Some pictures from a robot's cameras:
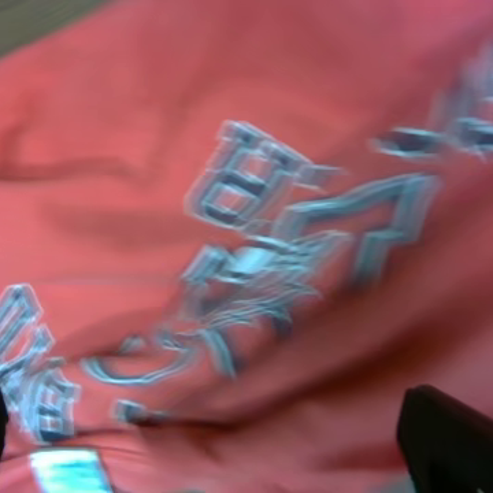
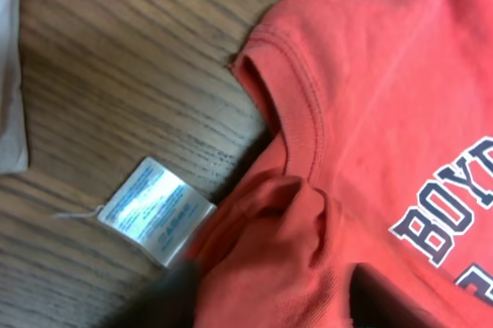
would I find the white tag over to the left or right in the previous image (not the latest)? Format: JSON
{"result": "left"}

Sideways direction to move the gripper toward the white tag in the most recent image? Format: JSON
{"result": "left"}

